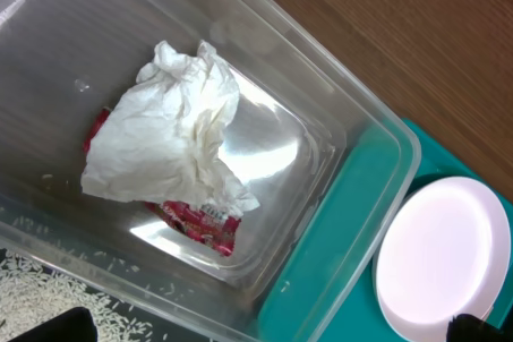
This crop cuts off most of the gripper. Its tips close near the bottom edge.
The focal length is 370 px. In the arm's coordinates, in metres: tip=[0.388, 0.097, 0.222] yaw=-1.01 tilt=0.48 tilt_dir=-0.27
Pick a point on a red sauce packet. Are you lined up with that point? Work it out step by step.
Red sauce packet: at (205, 224)
Spot straight below the gripper: (182, 211)
Offset right in the image ~ 0.017 m
Offset up in the image ~ -0.012 m
Image right, in the arm's axes = (cos(yaw), sin(yaw)) = (cos(-1.01), sin(-1.01)) = (0.532, -0.847)
Image up, in the arm's axes = (-sin(yaw), cos(yaw)) = (0.847, 0.532)
Move = offset right * image right + offset up * image up = 0.017 * (0.532, -0.847) + (-0.012) * (0.847, 0.532) = (-0.001, -0.021) m
Target = tip + move = (0.388, 0.097) + (-0.001, -0.021) = (0.387, 0.076) m
Distance to move = sqrt((-0.001)**2 + (-0.021)**2) = 0.021 m
Lined up (within 0.02 m)? 0.021 >= 0.02, so no
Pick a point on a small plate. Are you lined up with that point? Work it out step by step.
Small plate: at (444, 254)
Spot straight below the gripper: (182, 211)
Offset right in the image ~ 0.293 m
Offset up in the image ~ -0.073 m
Image right, in the arm's axes = (cos(yaw), sin(yaw)) = (cos(-1.01), sin(-1.01)) = (0.532, -0.847)
Image up, in the arm's axes = (-sin(yaw), cos(yaw)) = (0.847, 0.532)
Move = offset right * image right + offset up * image up = 0.293 * (0.532, -0.847) + (-0.073) * (0.847, 0.532) = (0.094, -0.287) m
Target = tip + move = (0.388, 0.097) + (0.094, -0.287) = (0.482, -0.190) m
Distance to move = sqrt(0.094**2 + (-0.287)**2) = 0.302 m
Lined up (within 0.02 m)? 0.302 >= 0.02, so no
